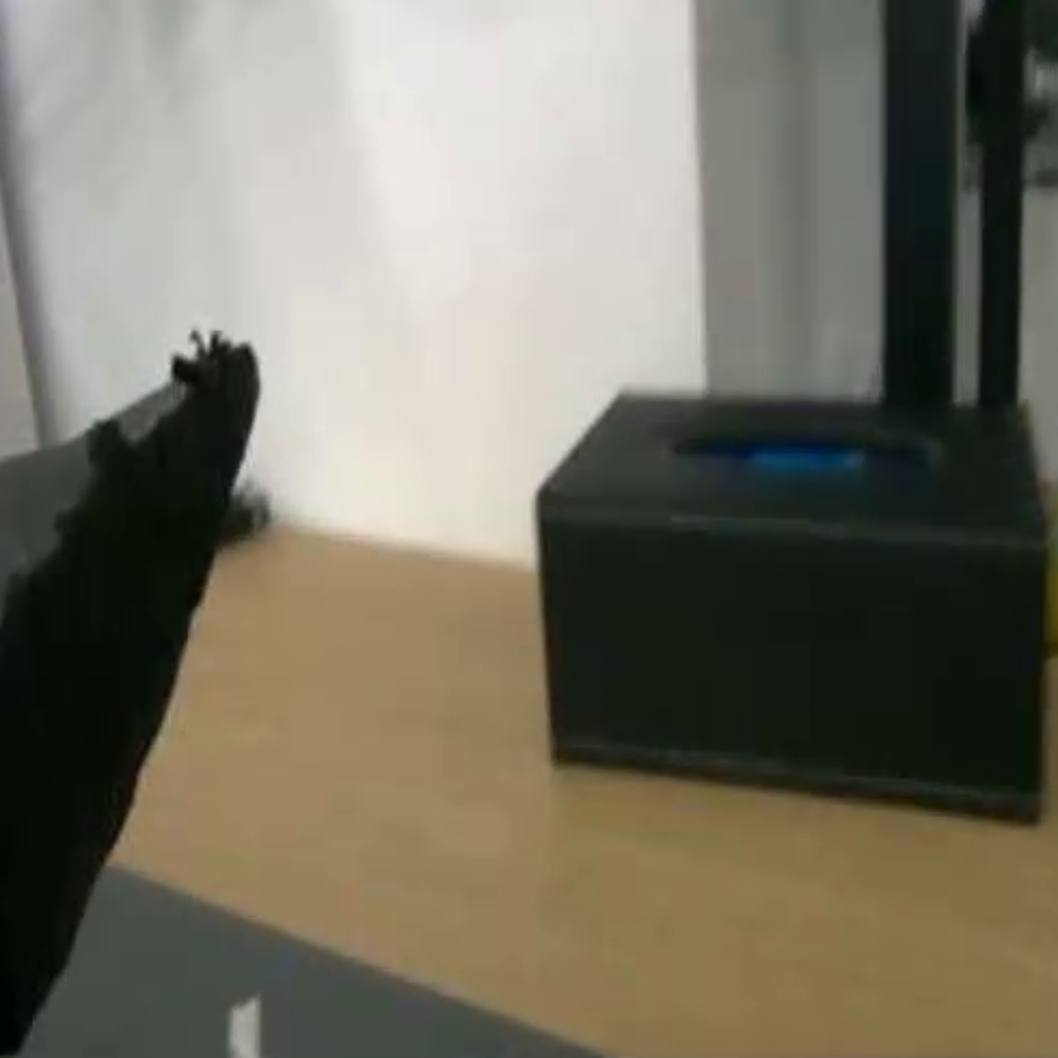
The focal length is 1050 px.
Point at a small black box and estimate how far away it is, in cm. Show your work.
Location: (799, 590)
Opposite edges: (543, 596), (1044, 616)
Size in the image = √((1044 − 543)² + (616 − 596)²) = 501 px
Physical size ≈ 19.9 cm
Distance from the camera = focal length × physical size / size in the image = 1050 × 19.9 / 501 = 41.7 cm
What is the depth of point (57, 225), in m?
0.769
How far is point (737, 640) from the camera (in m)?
0.429
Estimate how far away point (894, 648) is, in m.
0.409
